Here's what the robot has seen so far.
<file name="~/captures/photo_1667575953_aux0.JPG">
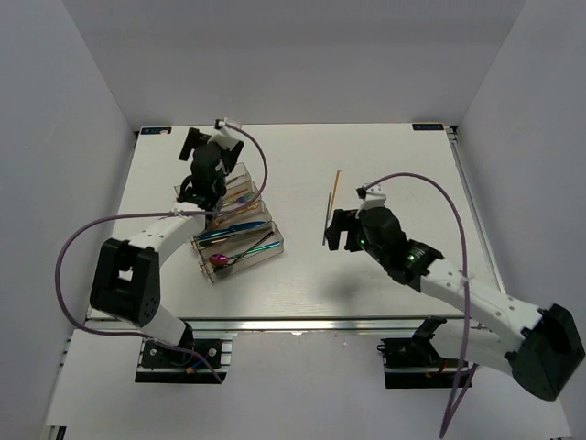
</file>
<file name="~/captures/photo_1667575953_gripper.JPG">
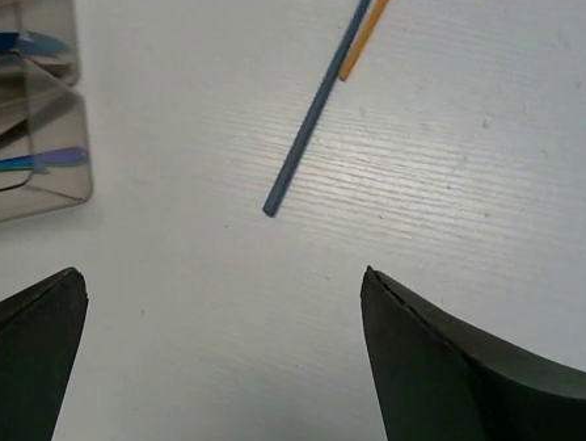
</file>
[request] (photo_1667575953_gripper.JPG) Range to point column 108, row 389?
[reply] About 29.8 centimeters from the camera.
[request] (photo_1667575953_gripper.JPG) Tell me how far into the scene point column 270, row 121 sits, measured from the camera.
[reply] It's 30.1 centimeters away.
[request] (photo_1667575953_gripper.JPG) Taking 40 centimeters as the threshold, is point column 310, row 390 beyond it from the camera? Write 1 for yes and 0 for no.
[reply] 0
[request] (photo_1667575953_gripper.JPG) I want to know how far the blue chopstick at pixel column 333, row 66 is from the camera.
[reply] Its depth is about 29.6 centimeters.
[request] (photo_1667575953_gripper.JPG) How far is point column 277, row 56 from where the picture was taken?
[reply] Estimated at 30.6 centimeters.
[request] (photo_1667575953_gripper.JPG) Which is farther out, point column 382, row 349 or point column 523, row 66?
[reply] Point column 523, row 66 is the more distant one.
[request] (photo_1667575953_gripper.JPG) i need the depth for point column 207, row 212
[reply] I'd say 30.1 centimeters.
